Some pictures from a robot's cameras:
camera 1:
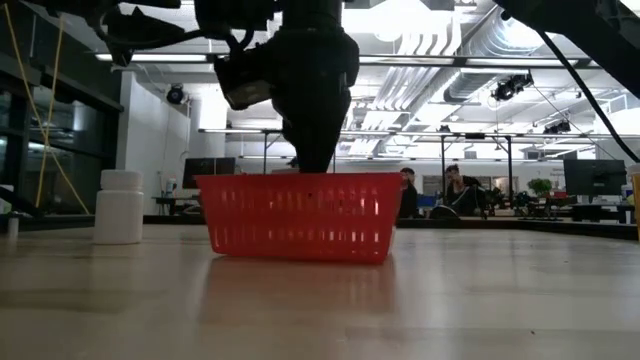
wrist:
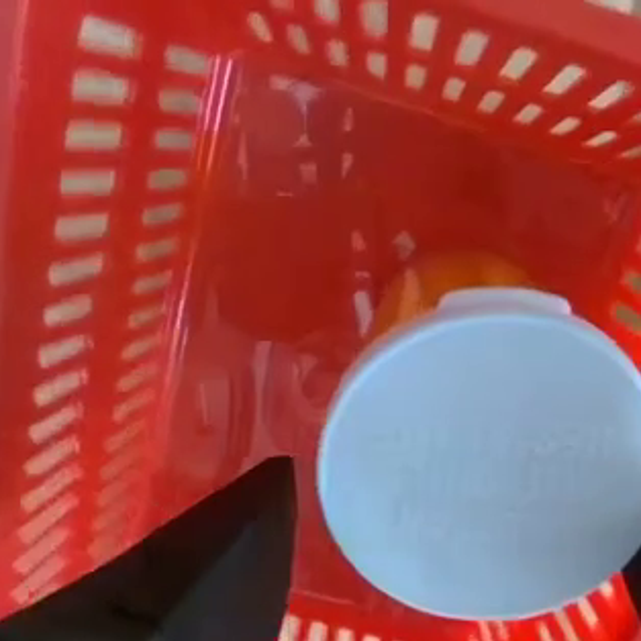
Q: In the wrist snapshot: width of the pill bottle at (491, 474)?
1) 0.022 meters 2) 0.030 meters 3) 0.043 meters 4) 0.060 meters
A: 3
